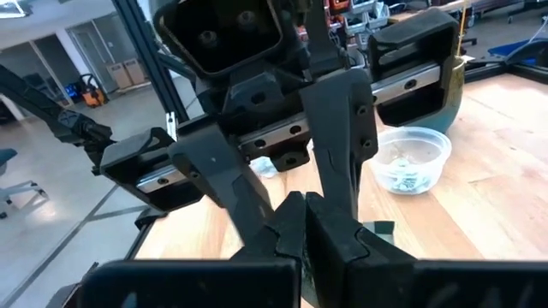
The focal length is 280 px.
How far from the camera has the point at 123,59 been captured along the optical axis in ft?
16.135

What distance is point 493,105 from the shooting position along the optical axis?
0.484m

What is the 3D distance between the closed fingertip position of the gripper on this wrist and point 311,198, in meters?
0.011

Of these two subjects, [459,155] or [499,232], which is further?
[459,155]

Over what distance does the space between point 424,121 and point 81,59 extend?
5.832 meters

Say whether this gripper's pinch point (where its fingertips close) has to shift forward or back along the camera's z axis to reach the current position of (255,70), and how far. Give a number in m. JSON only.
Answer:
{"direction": "forward", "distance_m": 0.020}

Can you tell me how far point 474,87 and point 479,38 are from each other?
3514mm

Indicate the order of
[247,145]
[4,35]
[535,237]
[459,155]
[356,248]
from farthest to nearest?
1. [4,35]
2. [459,155]
3. [535,237]
4. [247,145]
5. [356,248]

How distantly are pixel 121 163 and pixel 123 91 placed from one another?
5.878m

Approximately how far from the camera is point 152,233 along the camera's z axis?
0.436 metres

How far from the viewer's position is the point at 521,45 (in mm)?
2294

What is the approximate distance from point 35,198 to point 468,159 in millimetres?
4090

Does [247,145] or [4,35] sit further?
[4,35]

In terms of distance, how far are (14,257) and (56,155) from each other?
262.6 centimetres

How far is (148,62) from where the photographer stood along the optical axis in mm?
576

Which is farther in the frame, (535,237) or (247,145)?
(535,237)

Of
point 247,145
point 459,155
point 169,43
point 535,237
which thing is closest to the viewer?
point 169,43

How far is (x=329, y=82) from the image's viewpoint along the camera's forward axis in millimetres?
116

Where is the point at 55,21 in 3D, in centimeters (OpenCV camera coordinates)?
(-356.1, -216.7, 442.0)

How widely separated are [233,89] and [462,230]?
29.5 cm

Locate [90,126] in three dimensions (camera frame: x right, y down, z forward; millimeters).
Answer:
(-449, -72, 664)

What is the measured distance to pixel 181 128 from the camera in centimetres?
13.5

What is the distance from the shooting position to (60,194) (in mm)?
3018

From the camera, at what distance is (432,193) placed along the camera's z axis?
0.348m

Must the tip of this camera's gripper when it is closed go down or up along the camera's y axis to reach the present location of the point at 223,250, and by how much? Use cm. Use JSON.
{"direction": "down", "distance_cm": 10.6}

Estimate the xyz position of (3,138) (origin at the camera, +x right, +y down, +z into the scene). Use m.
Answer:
(-4.684, -0.304, 4.720)

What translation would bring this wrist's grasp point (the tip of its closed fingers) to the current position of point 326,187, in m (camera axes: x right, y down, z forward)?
(0.010, -0.006, 0.002)
